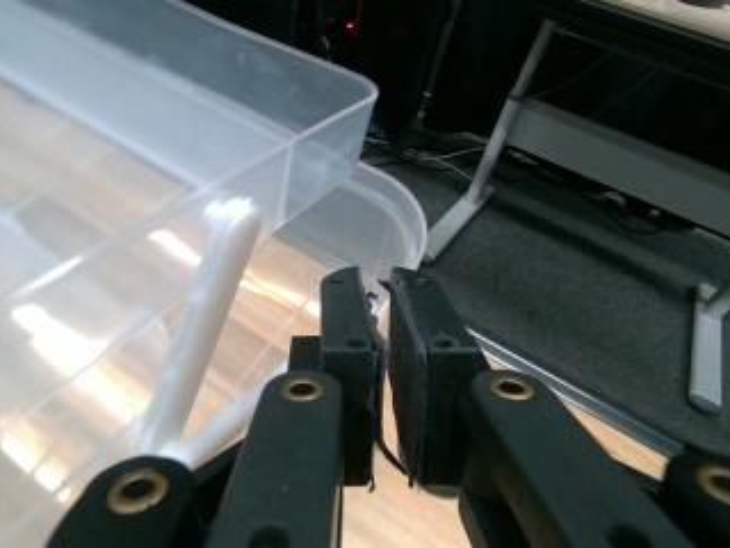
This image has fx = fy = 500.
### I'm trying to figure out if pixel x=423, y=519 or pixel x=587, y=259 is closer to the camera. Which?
Closer: pixel x=423, y=519

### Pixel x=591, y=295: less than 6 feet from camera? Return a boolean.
True

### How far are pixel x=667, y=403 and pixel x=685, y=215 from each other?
My estimate is 1.7 feet.

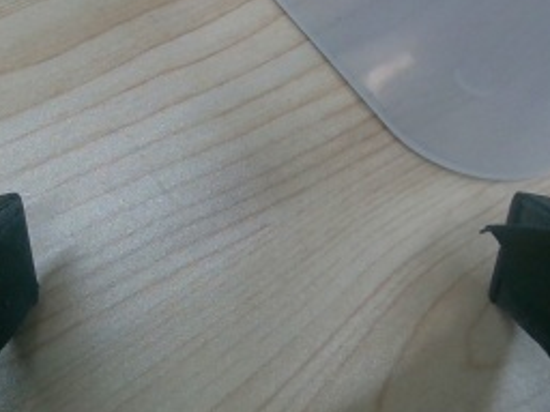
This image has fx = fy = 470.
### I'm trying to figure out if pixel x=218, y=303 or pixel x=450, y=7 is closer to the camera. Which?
Closer: pixel x=218, y=303

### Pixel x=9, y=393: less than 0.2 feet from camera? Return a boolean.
False

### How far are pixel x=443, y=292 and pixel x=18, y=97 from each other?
My estimate is 0.4 feet.

